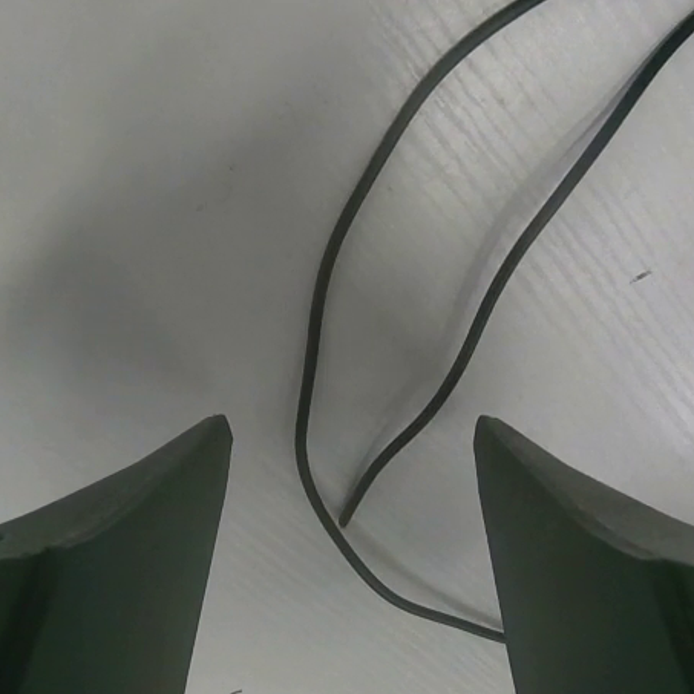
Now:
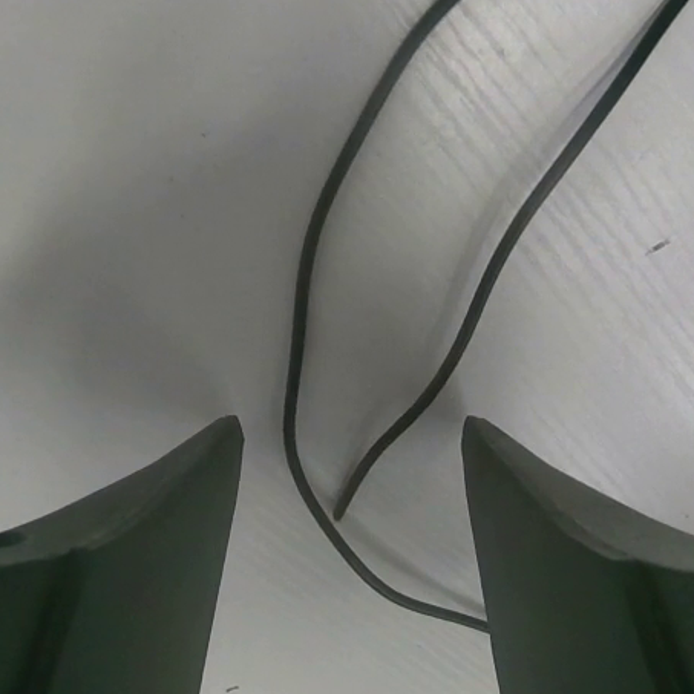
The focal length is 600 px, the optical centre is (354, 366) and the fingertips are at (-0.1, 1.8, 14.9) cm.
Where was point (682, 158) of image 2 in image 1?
[662, 197]
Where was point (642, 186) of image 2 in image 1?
[626, 221]
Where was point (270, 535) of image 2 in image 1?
[275, 539]
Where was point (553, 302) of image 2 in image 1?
[546, 324]
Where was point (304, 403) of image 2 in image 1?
[315, 410]
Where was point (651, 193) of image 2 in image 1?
[635, 228]
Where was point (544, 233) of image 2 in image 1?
[538, 262]
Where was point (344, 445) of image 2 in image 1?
[351, 455]
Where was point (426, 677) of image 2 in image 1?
[423, 681]
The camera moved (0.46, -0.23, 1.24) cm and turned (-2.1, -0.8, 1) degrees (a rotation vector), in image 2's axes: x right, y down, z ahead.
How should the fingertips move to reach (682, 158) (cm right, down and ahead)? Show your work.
Same point in image 1: (662, 197)
Lens distortion: small
Without the rotation = (662, 197) rotated by (2.1, 0.8, -1) degrees = (673, 166)
Disparity in x = 673 - 682 = -9 px, too small to triangulate
Depth by eye: about 13.1 cm
Right of the camera: about 7.3 cm
Down from the camera: about -4.6 cm
From the fingertips = (right, down, depth) - fingertips = (7.3, -4.6, 13.1) - (-0.1, 1.8, 14.9) = (7.4, -6.4, -1.8) cm
If I closed now, would that point be between the fingertips? no
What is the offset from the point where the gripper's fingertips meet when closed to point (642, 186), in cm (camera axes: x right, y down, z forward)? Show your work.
Same point in image 1: (626, 221)
Lens distortion: small
Without the rotation = (626, 221) rotated by (2.1, 0.8, -1) degrees = (636, 192)
Disparity in x = 636 - 642 = -6 px, too small to triangulate
Depth by eye: about 13.3 cm
Right of the camera = (x - centre x) * depth / focal length = (642 - 354) * 13.3 / 600 = 6.4 cm
Down from the camera = (y - centre y) * depth / focal length = (186 - 366) * 13.3 / 600 = -4.0 cm
From the fingertips = (right, down, depth) - fingertips = (6.4, -4.0, 13.3) - (-0.1, 1.8, 14.9) = (6.5, -5.8, -1.6) cm
If I closed now, would that point be between the fingertips? no
